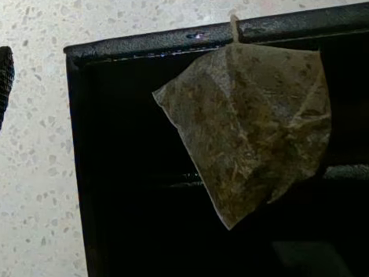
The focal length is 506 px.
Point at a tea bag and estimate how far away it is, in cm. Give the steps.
Location: (257, 127)
Opposite edges: (187, 151), (322, 64)
Size in the image = sqrt((322 - 187)^2 + (151 - 64)^2) = 161 px
Actual size: about 3.9 cm
Depth = focal length * actual size / size in the image = 506 * 3.9 / 161 = 12.3 cm
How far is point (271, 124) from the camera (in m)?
0.117
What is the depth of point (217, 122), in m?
0.120
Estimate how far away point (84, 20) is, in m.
0.249
